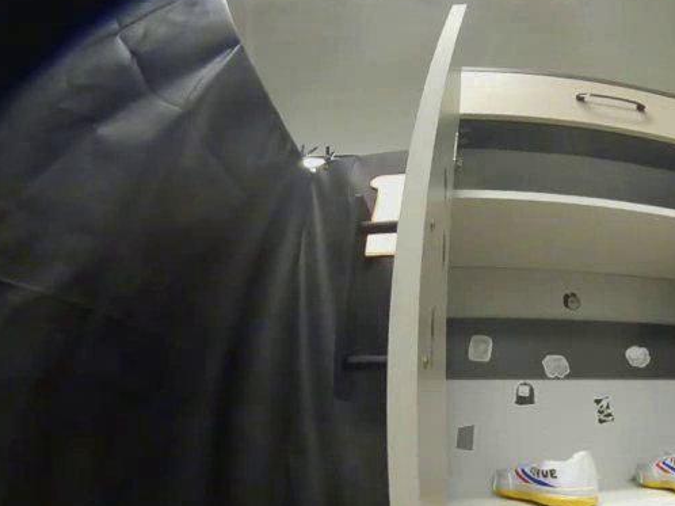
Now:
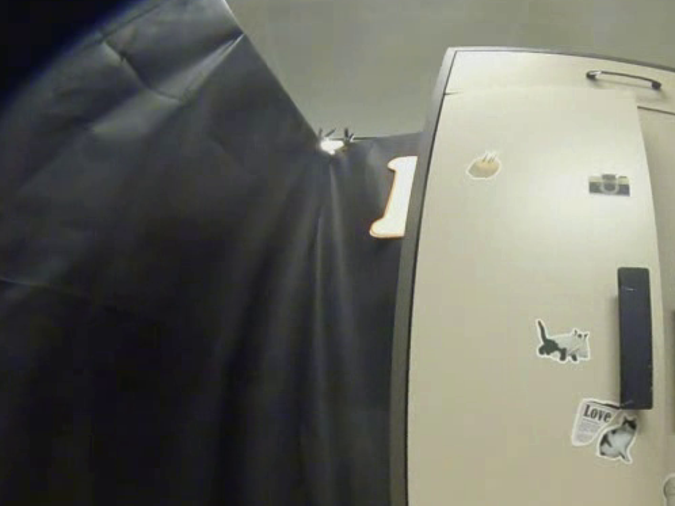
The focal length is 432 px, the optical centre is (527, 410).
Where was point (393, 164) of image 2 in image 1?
[376, 183]
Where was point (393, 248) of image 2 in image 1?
[381, 267]
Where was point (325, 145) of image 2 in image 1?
[308, 163]
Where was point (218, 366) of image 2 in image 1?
[209, 385]
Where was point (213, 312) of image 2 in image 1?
[204, 328]
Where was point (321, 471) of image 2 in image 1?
[311, 492]
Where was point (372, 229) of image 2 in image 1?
[355, 247]
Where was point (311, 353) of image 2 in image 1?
[296, 372]
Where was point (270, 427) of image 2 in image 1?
[259, 448]
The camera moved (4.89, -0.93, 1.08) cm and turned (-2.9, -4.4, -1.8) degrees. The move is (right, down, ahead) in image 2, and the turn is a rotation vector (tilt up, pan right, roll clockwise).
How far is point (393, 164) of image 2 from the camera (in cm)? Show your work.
In image 1: (376, 183)
Lens distortion: too large to triangulate
Depth ≈ 95.3 cm
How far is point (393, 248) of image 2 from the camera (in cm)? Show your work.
In image 1: (381, 267)
Lens distortion: too large to triangulate
Depth ≈ 96.0 cm
